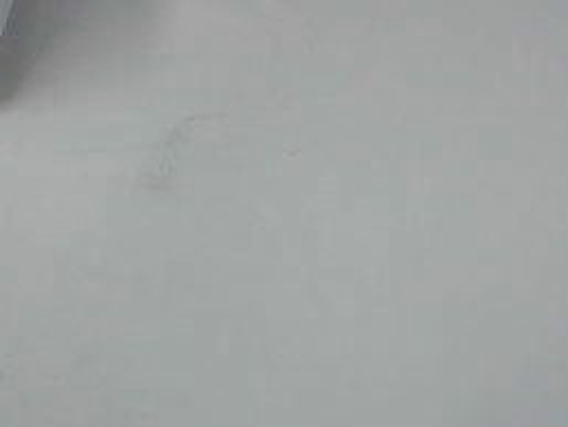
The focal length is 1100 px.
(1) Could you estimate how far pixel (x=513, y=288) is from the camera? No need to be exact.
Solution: Approx. 47 cm
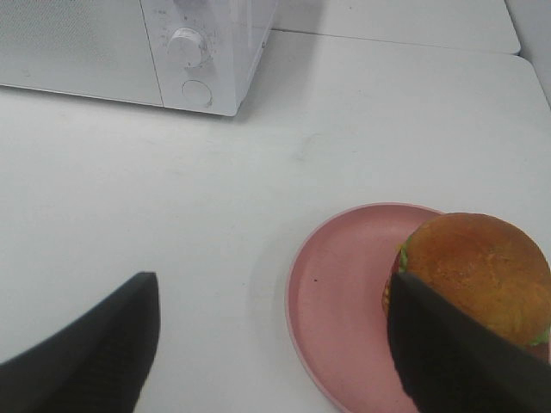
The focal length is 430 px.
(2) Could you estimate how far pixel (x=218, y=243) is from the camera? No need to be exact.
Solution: Approx. 42 cm
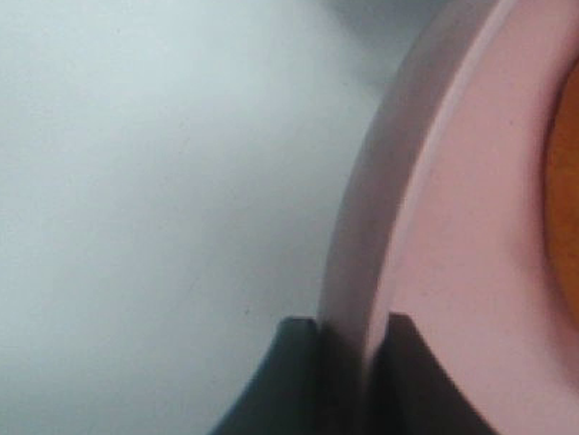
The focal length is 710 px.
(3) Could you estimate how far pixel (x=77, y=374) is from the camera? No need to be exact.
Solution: Approx. 25 cm
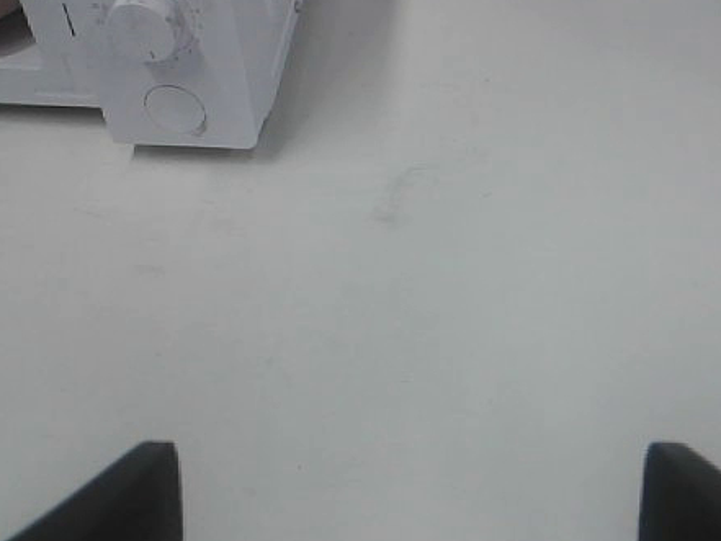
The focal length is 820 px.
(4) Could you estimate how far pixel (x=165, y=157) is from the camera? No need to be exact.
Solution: Approx. 55 cm
